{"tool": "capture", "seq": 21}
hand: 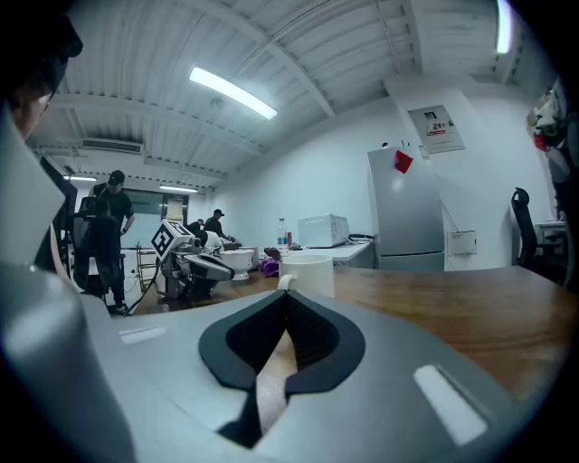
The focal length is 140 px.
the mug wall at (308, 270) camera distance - 0.16m
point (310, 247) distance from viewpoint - 1.02m
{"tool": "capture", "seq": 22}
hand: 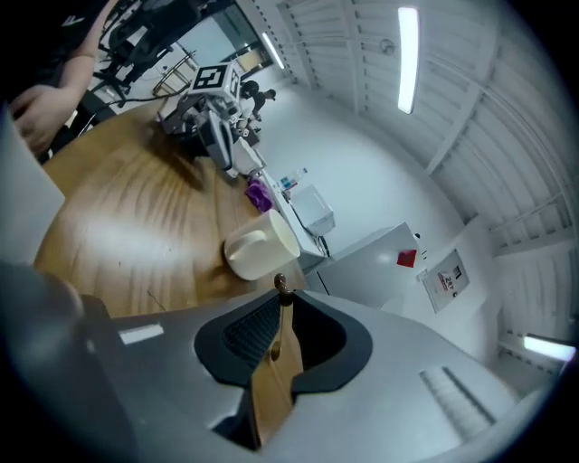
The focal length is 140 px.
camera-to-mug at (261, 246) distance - 0.16m
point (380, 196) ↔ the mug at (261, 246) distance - 1.93m
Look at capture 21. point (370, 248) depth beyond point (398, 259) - 0.50m
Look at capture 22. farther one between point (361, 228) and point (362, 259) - point (361, 228)
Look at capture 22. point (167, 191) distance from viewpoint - 0.14m
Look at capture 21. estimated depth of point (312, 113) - 1.82m
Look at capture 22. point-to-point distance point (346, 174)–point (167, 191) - 2.09m
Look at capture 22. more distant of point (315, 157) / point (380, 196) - point (315, 157)
